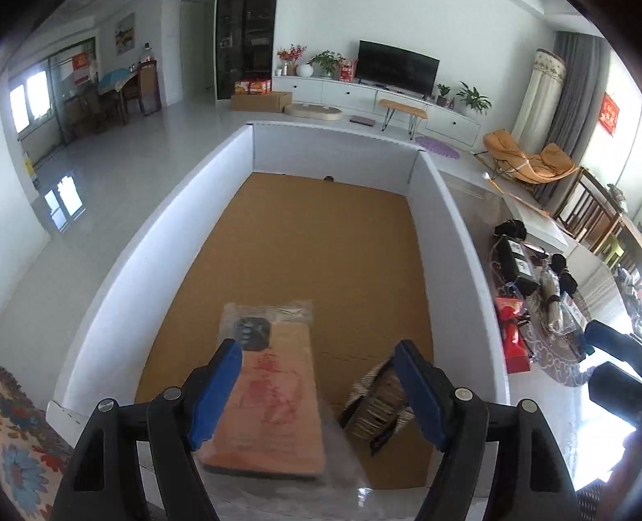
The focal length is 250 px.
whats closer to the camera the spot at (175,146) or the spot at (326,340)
The spot at (326,340)

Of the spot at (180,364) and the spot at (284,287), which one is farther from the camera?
The spot at (284,287)

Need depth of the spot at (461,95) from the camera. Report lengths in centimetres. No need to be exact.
208 centimetres

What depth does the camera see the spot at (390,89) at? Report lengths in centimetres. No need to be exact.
232 centimetres

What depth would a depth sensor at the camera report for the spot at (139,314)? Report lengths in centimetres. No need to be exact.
19 centimetres

